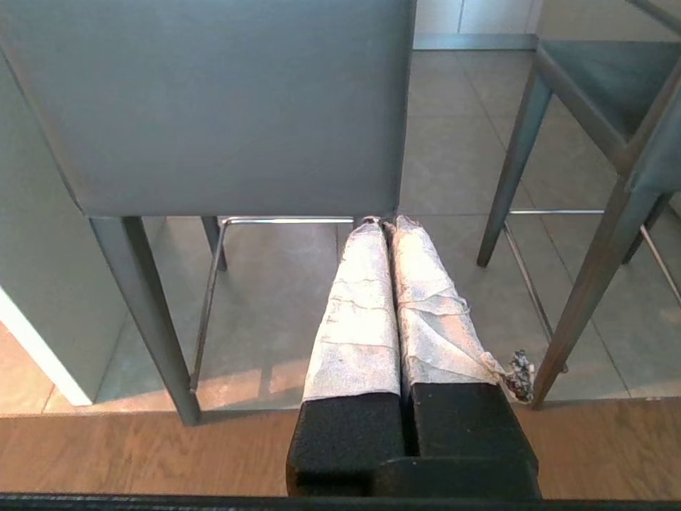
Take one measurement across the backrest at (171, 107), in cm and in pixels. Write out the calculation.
Actual size ≈ 35.2 cm
Opposite edges: (32, 107), (405, 107)
Size in the image = 405 − 32 = 373 px
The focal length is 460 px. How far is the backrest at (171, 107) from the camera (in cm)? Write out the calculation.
Distance from the camera = focal length × actual size ÷ size in the image = 460 × 35.2 ÷ 373 = 43.4 cm
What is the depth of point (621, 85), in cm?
69.2
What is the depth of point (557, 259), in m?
1.242
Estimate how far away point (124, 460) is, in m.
0.862
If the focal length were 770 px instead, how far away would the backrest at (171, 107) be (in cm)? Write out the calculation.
Distance from the camera = focal length × actual size ÷ size in the image = 770 × 35.2 ÷ 373 = 72.7 cm
